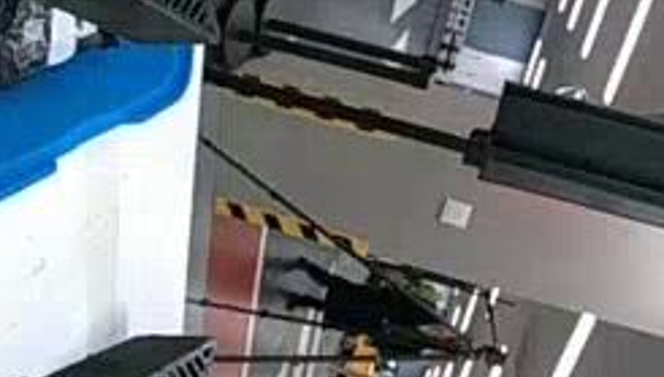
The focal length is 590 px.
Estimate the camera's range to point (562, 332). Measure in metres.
About 5.587 m.

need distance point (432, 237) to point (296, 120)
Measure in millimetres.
About 840 mm.

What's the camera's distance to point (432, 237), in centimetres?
It's about 278.9 cm away.

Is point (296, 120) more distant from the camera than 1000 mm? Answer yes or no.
Yes.

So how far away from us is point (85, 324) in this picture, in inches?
It's 24.5 in away.

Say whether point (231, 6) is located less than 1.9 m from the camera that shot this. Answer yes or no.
No.

